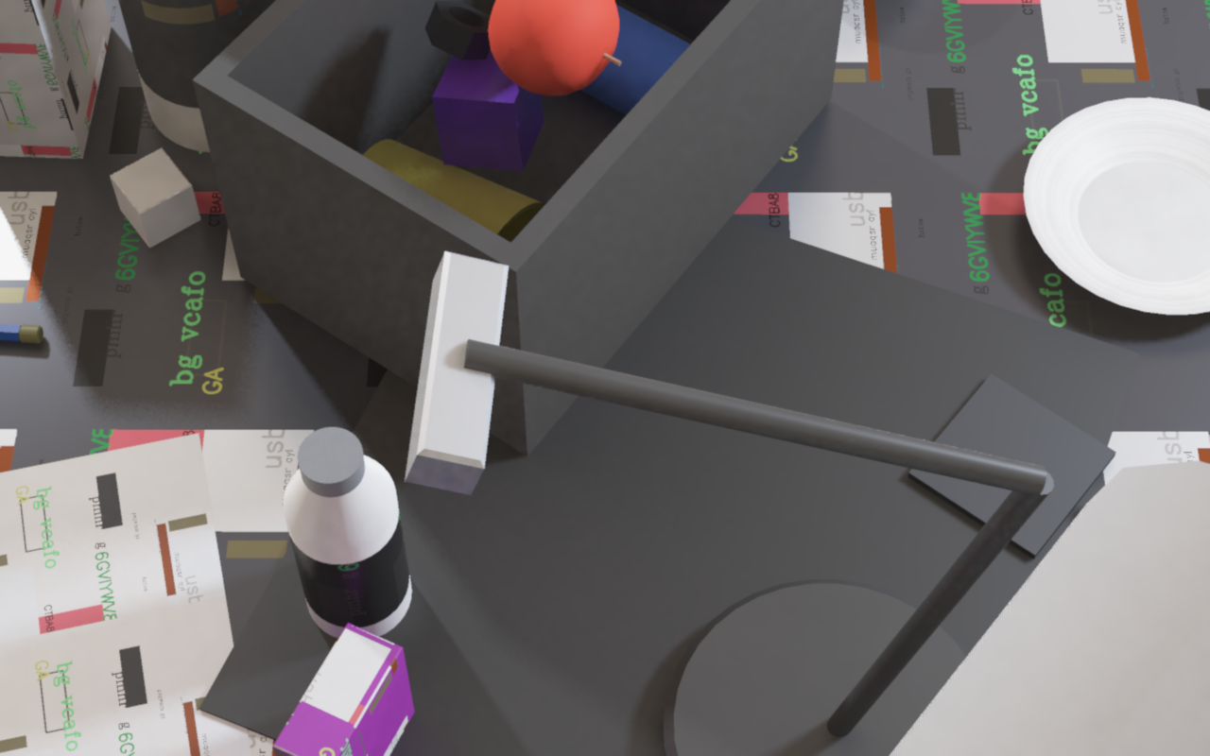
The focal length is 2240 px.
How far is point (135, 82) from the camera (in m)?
1.329
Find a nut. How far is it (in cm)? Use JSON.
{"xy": [459, 30], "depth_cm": 118.0}
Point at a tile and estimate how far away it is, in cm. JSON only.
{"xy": [1024, 439], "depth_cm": 118.6}
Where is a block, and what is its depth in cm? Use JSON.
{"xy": [155, 197], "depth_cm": 124.1}
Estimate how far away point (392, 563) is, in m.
1.086
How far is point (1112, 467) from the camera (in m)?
1.186
